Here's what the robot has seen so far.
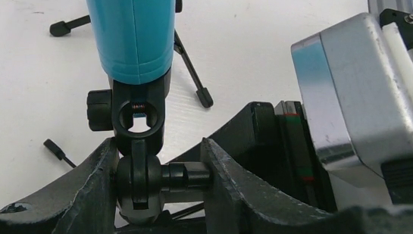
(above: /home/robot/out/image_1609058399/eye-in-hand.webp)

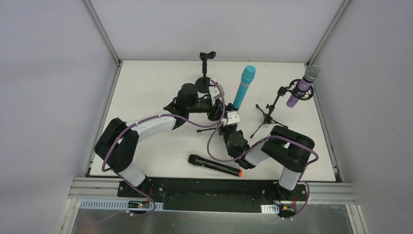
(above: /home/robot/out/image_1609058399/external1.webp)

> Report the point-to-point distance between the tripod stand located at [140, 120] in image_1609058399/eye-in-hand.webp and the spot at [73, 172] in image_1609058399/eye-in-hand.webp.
5.0 cm
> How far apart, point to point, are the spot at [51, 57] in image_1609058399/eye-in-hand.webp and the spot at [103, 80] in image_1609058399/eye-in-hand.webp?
6.4 cm
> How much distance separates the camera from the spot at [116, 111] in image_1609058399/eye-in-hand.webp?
13.1 cm
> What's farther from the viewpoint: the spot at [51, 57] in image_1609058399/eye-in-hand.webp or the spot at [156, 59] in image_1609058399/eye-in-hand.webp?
the spot at [51, 57] in image_1609058399/eye-in-hand.webp
